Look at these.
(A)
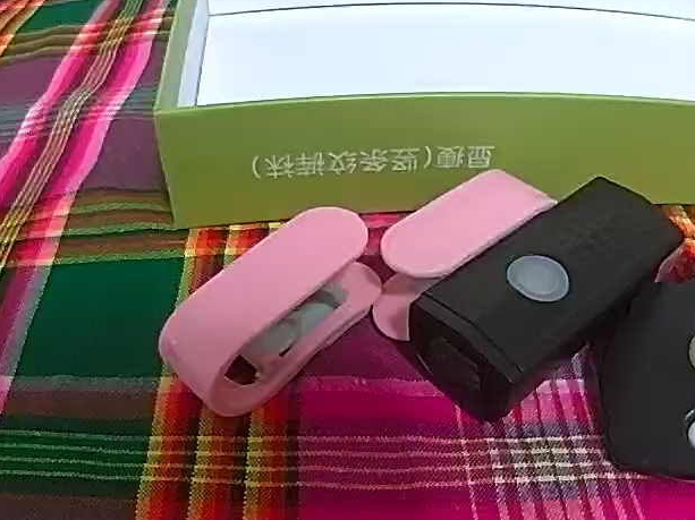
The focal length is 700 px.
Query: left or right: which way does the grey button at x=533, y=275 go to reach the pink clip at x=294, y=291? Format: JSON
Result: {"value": "left"}
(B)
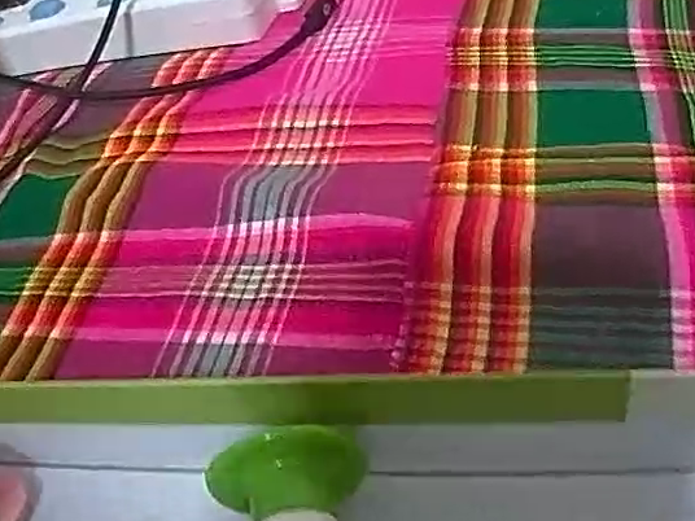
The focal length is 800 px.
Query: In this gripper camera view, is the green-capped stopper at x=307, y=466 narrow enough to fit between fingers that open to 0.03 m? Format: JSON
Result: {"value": true}
